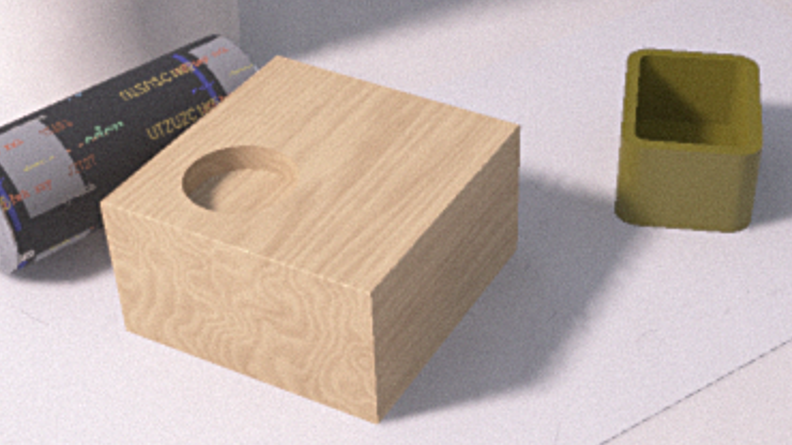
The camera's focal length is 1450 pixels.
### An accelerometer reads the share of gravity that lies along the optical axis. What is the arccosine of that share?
approximately 53 deg

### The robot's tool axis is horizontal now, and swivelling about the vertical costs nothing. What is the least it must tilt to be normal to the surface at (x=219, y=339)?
approximately 0 deg

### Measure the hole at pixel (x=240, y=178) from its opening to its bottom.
approximately 1.1 cm

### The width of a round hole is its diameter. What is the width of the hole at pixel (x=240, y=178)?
approximately 4.2 cm

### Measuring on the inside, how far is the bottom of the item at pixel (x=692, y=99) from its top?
approximately 3.4 cm

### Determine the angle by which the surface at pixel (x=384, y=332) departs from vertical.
approximately 0 deg

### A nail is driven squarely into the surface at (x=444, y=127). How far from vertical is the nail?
approximately 0 deg

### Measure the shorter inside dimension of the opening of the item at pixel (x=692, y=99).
approximately 4.7 cm

